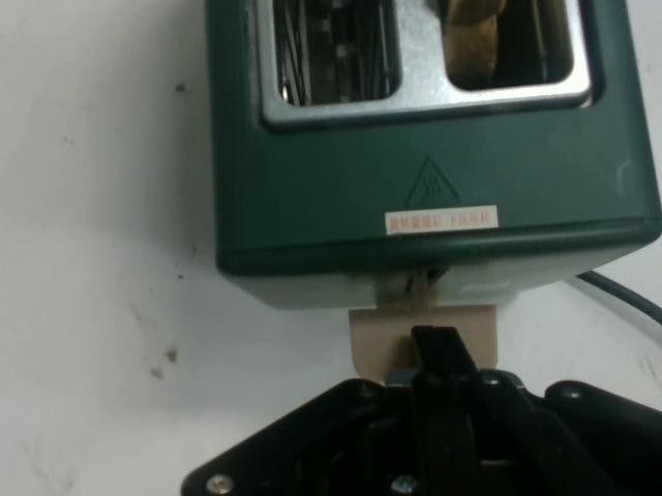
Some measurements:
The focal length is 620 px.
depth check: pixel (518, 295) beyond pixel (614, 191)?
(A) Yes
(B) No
(A) Yes
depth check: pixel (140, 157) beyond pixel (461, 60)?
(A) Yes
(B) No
(A) Yes
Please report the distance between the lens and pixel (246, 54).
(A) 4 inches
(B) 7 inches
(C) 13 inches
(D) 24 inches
(B) 7 inches
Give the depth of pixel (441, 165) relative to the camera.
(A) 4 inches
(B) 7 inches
(B) 7 inches
